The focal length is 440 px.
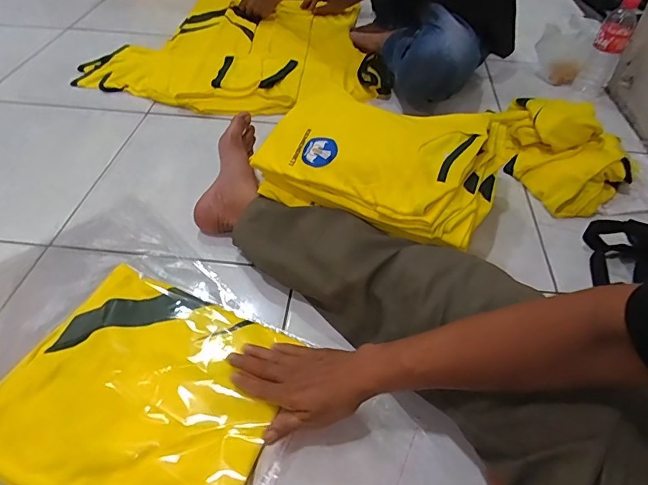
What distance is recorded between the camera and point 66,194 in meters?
0.828

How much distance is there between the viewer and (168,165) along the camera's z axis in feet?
2.948

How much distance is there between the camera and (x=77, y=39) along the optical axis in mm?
1293

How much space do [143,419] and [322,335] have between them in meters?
0.239

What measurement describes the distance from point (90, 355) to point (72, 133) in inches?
23.78

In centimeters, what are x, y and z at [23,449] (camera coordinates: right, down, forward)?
(-32.9, 22.7, 50.2)

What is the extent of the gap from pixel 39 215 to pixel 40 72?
23.19 inches

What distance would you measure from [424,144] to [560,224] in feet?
1.035

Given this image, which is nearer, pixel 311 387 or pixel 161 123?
pixel 311 387

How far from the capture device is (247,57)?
1171mm

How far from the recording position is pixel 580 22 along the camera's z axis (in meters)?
1.075

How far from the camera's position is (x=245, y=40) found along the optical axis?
1242 mm

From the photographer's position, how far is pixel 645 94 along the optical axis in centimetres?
103.9

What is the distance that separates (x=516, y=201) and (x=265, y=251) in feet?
1.604

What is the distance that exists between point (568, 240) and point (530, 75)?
2.232 feet

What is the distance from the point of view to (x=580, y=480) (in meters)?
0.371

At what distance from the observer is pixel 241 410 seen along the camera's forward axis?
1.764 feet

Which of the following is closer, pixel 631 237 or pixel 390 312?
pixel 390 312

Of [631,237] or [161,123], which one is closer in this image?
[631,237]

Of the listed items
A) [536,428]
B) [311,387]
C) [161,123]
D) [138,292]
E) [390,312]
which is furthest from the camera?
[161,123]

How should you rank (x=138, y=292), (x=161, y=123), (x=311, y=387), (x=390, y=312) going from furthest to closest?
1. (x=161, y=123)
2. (x=138, y=292)
3. (x=390, y=312)
4. (x=311, y=387)

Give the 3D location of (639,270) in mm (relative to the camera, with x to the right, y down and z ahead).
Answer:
(507, 45, 697)

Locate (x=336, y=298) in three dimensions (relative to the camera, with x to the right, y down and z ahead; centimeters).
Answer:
(1.6, 7.4, 59.0)
